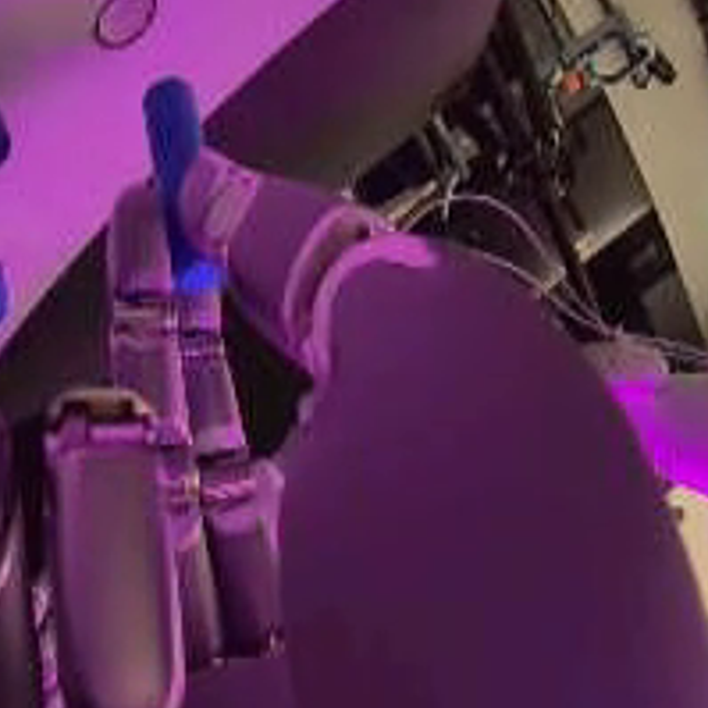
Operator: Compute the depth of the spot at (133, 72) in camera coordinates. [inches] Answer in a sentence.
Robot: Measured from the camera, the spot at (133, 72) is 5.9 inches away.
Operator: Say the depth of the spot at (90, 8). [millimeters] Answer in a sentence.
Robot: The camera sees the spot at (90, 8) at a depth of 110 millimeters.
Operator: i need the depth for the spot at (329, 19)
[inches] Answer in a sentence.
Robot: Looking through the camera, the spot at (329, 19) is about 8.8 inches away.
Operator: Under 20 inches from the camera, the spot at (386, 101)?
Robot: yes
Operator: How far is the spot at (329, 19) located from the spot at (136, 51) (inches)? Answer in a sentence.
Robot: The straight-line distance between the spot at (329, 19) and the spot at (136, 51) is 4.6 inches.
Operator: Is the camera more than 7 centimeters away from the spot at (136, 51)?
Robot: yes
